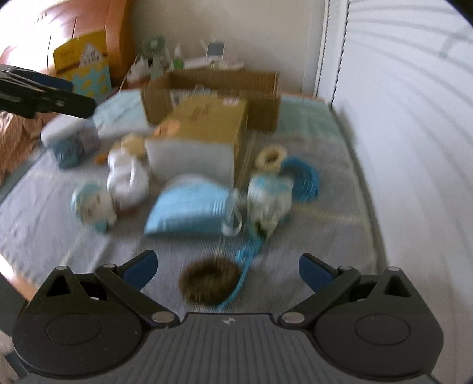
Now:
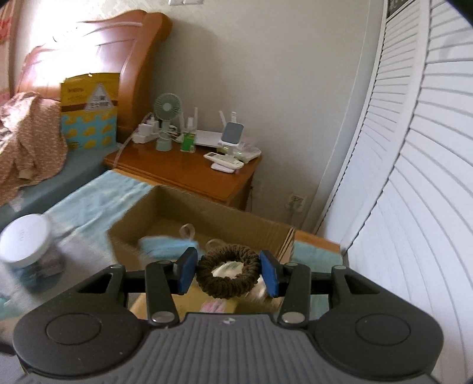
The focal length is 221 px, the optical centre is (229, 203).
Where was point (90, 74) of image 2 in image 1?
[77, 38]
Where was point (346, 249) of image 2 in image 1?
[330, 102]
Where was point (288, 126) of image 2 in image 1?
[263, 40]
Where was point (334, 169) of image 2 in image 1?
[313, 68]
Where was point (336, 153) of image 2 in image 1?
[310, 54]
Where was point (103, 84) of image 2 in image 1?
[91, 42]
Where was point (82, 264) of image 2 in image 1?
[116, 136]
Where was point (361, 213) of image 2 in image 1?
[334, 72]
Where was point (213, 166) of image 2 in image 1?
hidden
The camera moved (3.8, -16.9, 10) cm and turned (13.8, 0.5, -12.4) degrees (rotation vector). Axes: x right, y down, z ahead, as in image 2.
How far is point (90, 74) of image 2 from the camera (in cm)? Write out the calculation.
Same point in image 1: (77, 38)
Lens distortion: too large to triangulate
Estimated depth ≈ 59.6 cm
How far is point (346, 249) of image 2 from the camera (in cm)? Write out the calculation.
Same point in image 1: (330, 102)
Lens distortion: too large to triangulate
Estimated depth ≈ 41.0 cm
